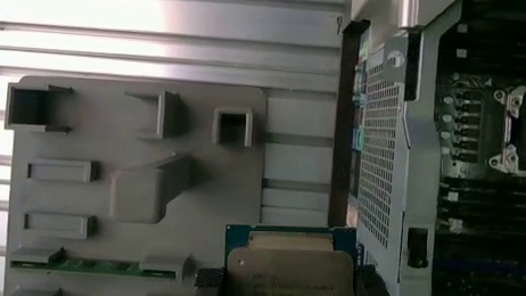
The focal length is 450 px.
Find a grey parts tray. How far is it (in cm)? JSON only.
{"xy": [133, 173], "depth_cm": 25.2}
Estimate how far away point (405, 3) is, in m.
0.24
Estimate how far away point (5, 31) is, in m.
0.40
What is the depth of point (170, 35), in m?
0.40
